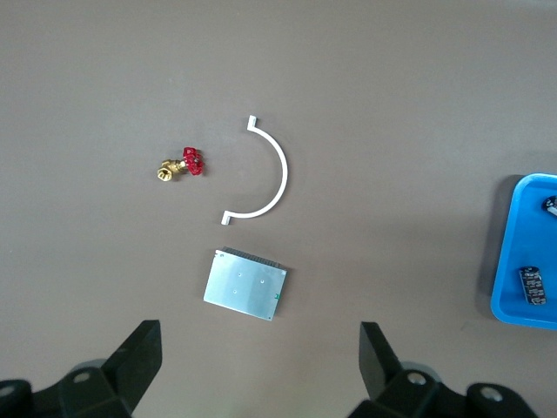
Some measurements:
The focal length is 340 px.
Input: Now find how far the surface at x=516, y=327 is from the surface at x=335, y=198. Use inches. Roughly is fine. Number only.
Output: 16
Input: Depth reading at the grey box seen at x=245, y=284 (inches)? Roughly is fine. Number only.
Output: 24
Input: Camera-to-surface at x=516, y=327 range (inches)? Roughly is fine. Number only.
Output: 24
Input: Between the surface at x=386, y=352 and the surface at x=406, y=91, which is nearer the lens?
Output: surface at x=386, y=352
